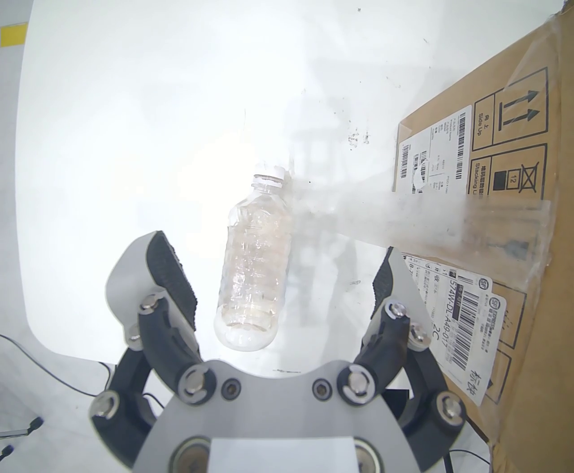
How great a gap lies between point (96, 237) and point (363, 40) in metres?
0.376

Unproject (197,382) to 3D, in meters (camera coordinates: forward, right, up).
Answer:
(0.058, -0.023, -0.040)

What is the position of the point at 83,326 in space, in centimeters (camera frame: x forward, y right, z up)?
(26.2, -25.6, -11.5)

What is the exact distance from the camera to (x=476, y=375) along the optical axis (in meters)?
0.127

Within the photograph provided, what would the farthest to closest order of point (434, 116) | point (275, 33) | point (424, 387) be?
point (275, 33)
point (434, 116)
point (424, 387)

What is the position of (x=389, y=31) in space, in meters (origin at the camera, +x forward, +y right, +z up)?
(0.216, 0.120, 0.226)

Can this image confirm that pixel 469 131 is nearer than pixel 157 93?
Yes

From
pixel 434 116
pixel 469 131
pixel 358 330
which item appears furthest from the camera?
pixel 358 330

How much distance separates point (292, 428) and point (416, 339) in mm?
56

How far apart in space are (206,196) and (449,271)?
0.237 m

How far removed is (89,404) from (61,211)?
4.302 ft

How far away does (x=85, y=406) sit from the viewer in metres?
0.961

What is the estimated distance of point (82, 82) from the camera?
21.8 centimetres

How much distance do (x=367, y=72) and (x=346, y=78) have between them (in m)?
0.024

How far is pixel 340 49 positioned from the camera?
219mm

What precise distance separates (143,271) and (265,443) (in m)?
0.071

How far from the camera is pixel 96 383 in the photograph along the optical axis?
0.944m

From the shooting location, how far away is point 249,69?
0.221 metres

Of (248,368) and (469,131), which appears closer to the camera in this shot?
(469,131)

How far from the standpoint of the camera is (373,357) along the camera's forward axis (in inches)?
2.63

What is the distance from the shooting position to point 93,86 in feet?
0.718

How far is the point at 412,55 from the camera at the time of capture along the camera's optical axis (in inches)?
8.64

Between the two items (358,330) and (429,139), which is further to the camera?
(358,330)
